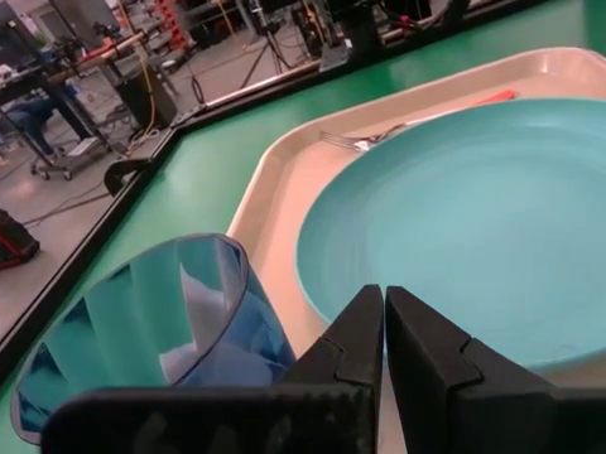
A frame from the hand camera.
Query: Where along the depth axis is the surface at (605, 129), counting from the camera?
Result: Estimated at 0.265 m.
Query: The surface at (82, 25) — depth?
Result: 4.795 m, roughly.
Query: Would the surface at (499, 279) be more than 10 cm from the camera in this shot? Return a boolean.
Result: true
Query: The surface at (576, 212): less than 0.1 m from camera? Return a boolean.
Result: false
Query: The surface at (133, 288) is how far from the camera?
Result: Estimated at 0.188 m.
